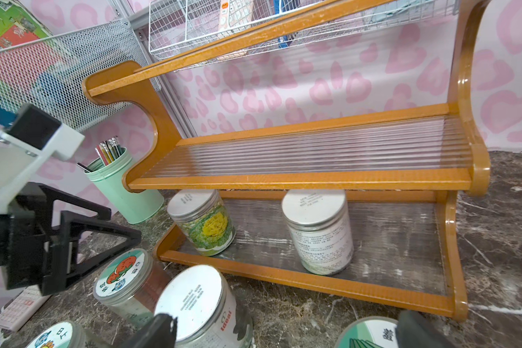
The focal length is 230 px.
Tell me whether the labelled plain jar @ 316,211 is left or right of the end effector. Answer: right
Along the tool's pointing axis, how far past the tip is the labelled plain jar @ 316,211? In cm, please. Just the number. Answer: 18.6
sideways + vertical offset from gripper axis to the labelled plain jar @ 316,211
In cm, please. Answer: right by 4.0; down by 5.8
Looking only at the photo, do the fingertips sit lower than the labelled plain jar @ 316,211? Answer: yes
